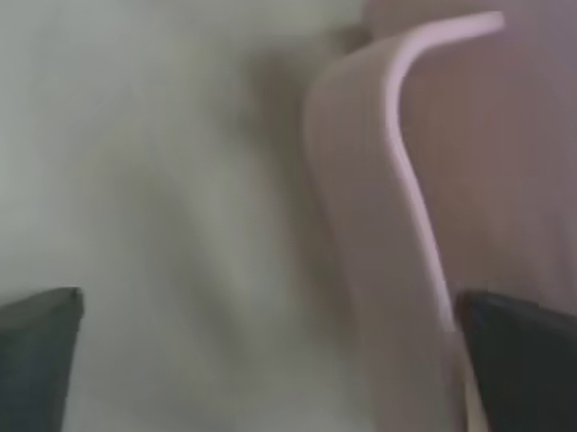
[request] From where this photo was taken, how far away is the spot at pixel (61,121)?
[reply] Maybe 107 millimeters.
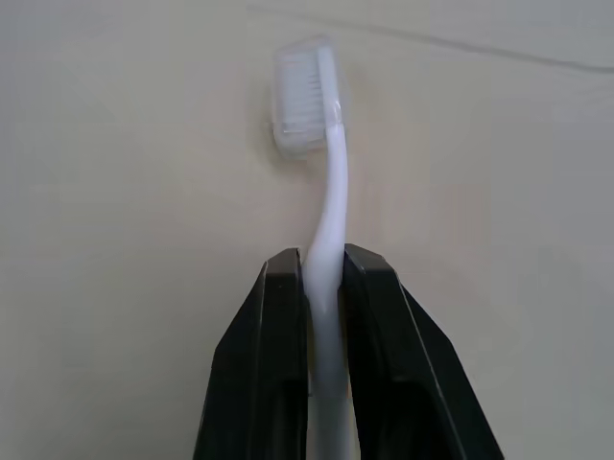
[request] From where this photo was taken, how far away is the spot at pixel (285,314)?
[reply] Maybe 65 millimeters.
